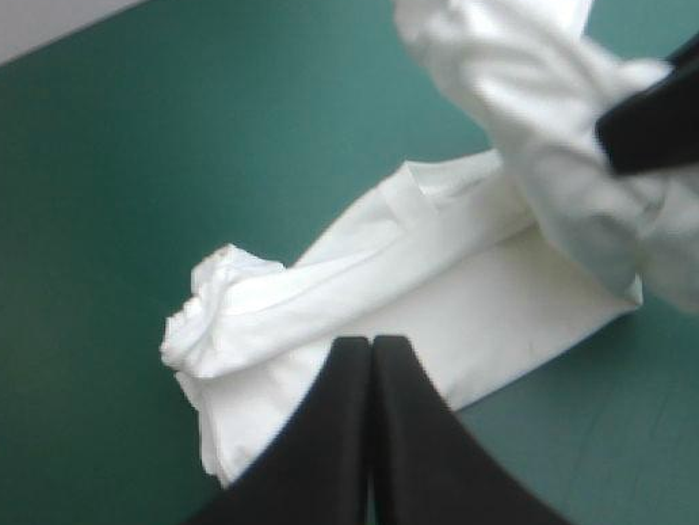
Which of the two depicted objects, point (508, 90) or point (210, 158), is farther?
point (210, 158)

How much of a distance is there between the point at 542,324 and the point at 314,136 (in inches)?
8.04

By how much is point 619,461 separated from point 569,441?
0.03m

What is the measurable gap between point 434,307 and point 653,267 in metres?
0.15

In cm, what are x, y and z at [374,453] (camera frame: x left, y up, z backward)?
(-0.4, -2.8, -10.2)

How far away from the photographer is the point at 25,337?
0.46 metres

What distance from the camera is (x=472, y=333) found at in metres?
0.42

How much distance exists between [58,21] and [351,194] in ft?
4.65

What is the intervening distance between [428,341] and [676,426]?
15.0 cm

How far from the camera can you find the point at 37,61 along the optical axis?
529 mm

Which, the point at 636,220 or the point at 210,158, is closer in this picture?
the point at 636,220

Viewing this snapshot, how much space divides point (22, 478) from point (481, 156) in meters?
0.36

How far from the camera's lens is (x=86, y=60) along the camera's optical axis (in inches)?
20.61

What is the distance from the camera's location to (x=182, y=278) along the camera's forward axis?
46.1cm

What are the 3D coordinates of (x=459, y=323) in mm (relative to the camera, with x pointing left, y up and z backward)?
(-70, -38, -426)

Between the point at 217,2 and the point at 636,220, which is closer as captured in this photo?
the point at 636,220

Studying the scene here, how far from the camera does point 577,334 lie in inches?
16.40

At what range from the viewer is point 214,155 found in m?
0.49

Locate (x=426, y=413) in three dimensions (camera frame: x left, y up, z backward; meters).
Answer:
(-0.010, -0.020, -0.091)

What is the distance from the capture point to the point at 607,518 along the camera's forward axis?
38.8 centimetres

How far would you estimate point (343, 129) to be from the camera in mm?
479
